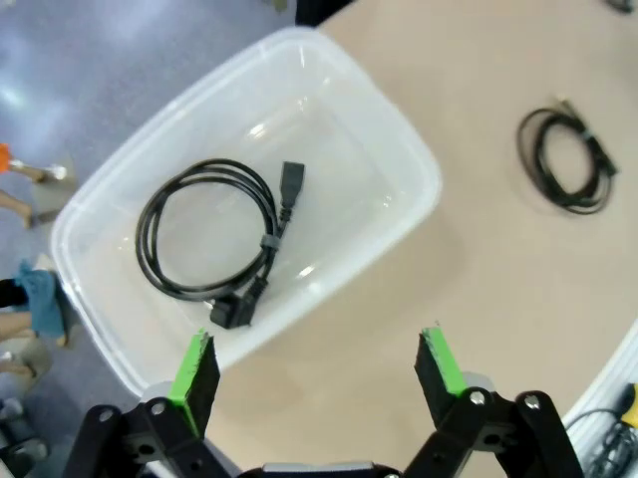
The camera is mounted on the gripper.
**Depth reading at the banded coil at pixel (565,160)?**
15.1in.

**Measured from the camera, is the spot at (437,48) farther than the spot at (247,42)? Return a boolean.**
False

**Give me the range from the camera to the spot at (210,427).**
15.1in.

